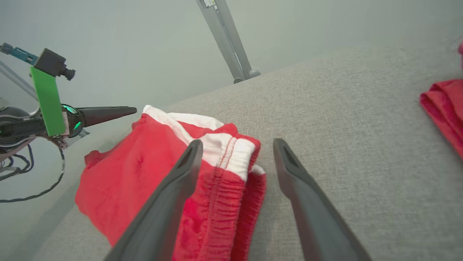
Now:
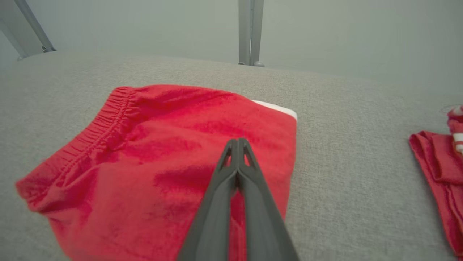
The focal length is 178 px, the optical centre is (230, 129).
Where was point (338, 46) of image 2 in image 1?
[323, 19]
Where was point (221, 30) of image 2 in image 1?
[206, 58]
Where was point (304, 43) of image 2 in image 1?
[287, 32]
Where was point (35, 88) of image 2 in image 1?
[69, 179]
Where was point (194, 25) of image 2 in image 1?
[182, 65]
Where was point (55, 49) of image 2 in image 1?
[88, 132]
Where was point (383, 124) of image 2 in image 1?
[384, 94]
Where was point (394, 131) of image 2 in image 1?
[399, 96]
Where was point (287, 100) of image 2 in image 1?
[270, 108]
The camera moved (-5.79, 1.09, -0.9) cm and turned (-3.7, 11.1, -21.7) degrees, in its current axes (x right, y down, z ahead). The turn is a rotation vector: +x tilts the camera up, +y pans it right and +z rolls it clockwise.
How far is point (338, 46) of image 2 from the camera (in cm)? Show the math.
Match in image 1: (323, 19)
Lens distortion: small
Without the rotation = (323, 19) rotated by (3.7, -11.1, 21.7) degrees = (319, 48)
Shift in x = 319 - 338 = -19 px
Pixels from centre = 319 - 230 = 89 px
Depth = (focal length * move right - pixels from centre * move ahead) / shift = (178 * (-5.79) - 89 * (-0.9)) / (-19) = (-1030.62 - (-80.1)) / (-19) = -950.52 / (-19) = 50.0 cm
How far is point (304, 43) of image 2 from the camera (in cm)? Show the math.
Match in image 1: (287, 32)
Lens distortion: small
Without the rotation = (287, 32) rotated by (3.7, -11.1, 21.7) degrees = (285, 45)
Shift in x = 285 - 304 = -19 px
Pixels from centre = 285 - 230 = 55 px
Depth = (focal length * move right - pixels from centre * move ahead) / shift = (178 * (-5.79) - 55 * (-0.9)) / (-19) = (-1030.62 - (-49.5)) / (-19) = -981.12 / (-19) = 51.6 cm
